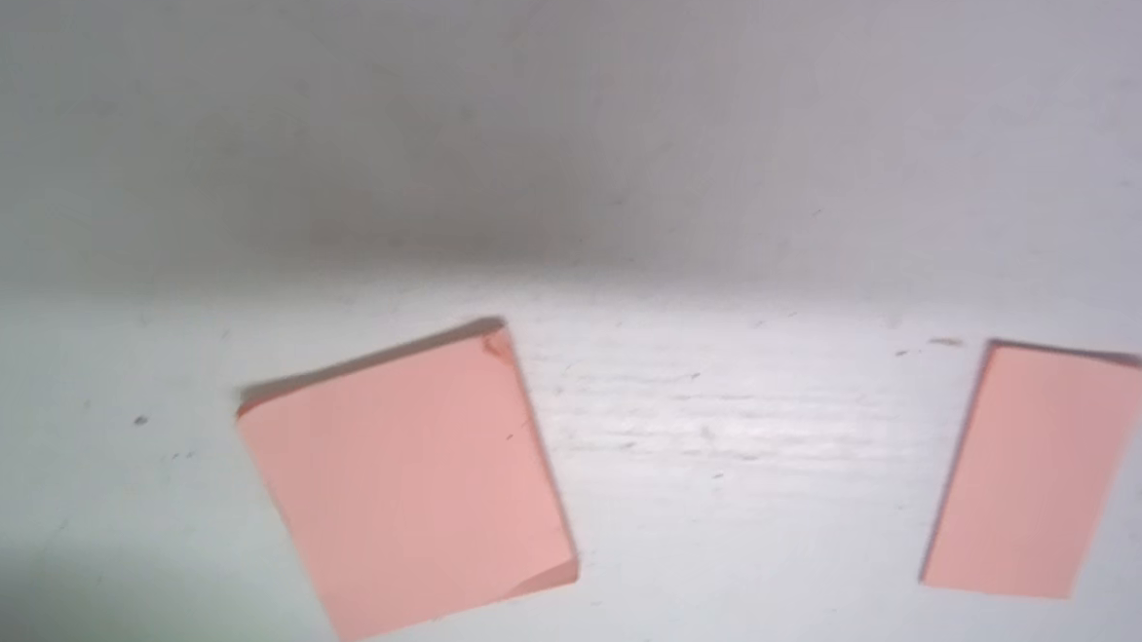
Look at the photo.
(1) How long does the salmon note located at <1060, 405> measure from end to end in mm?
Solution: 77 millimeters
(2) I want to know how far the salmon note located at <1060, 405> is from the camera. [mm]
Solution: 199 millimeters
